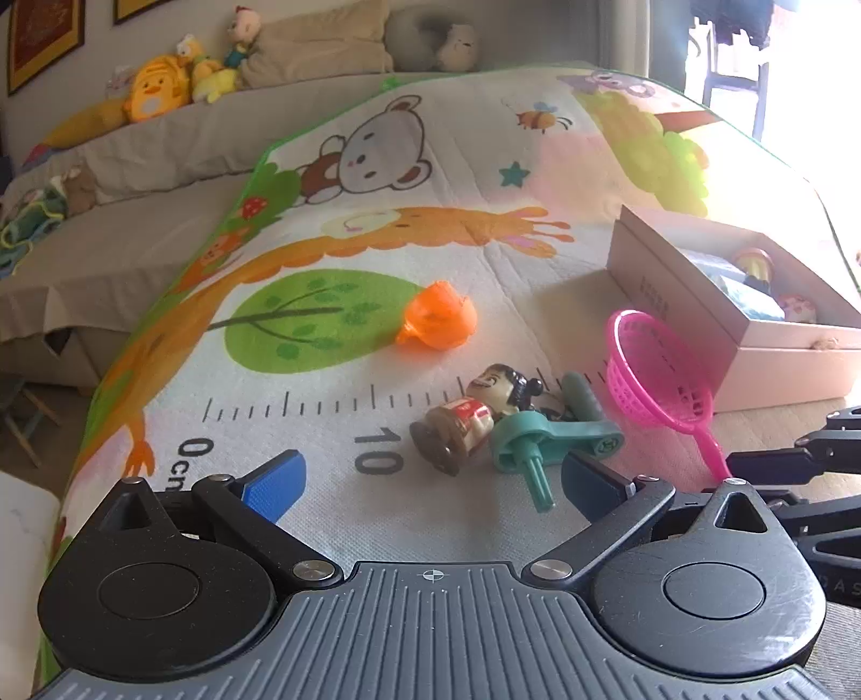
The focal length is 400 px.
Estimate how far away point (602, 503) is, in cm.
10.4
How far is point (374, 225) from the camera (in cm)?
44.8
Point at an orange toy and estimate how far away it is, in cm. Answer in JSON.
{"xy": [444, 319], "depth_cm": 24.3}
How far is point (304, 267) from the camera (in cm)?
35.4
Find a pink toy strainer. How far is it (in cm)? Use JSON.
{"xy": [656, 380], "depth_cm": 20.6}
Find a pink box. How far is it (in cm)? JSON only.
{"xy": [754, 363], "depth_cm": 18.2}
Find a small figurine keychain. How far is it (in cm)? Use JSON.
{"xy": [452, 428], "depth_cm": 17.8}
